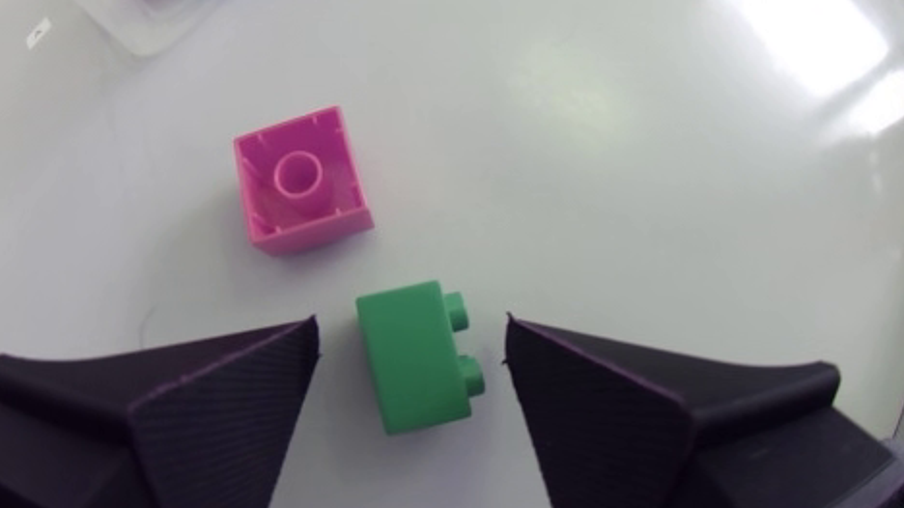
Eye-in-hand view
Q: Let me know whether the green duplo brick seen at (420, 352) exceeds 4 cm in width. Answer yes or no.
A: no
Q: What is the true 3D distance from the magenta brick seen at (304, 180) to the green duplo brick seen at (420, 352) (centimetres)? Roughly is fine.
A: 6
